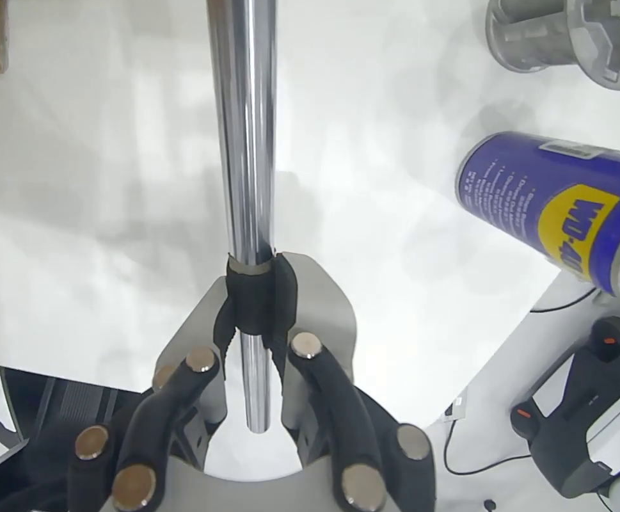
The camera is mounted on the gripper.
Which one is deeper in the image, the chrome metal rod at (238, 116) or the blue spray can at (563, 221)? the blue spray can
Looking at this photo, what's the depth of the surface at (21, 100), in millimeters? 130mm
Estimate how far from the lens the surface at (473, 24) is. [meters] 0.148m
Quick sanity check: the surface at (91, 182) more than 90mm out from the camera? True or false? true
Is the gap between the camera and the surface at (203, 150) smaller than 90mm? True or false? false
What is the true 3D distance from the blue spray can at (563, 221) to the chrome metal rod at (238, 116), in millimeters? 119mm
